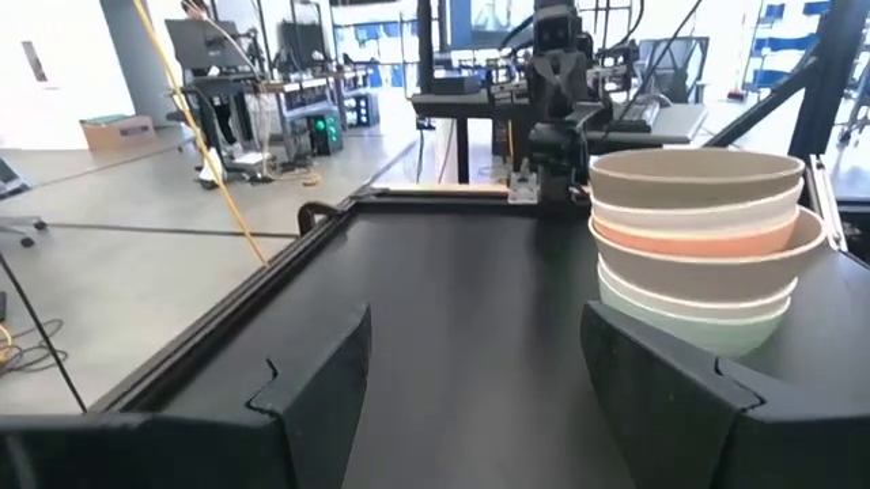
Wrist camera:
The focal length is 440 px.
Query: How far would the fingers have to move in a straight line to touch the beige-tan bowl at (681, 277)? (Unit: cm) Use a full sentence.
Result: Distance from the claw tips to the beige-tan bowl at (681, 277) is estimated at 25.8cm.
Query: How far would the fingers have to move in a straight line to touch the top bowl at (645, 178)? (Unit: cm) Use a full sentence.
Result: Distance from the claw tips to the top bowl at (645, 178) is estimated at 24.9cm.
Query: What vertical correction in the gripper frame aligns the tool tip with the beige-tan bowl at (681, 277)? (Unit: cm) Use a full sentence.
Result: For the arm to point straight at the beige-tan bowl at (681, 277), its up/down shift in the tool frame is 7.0cm down.
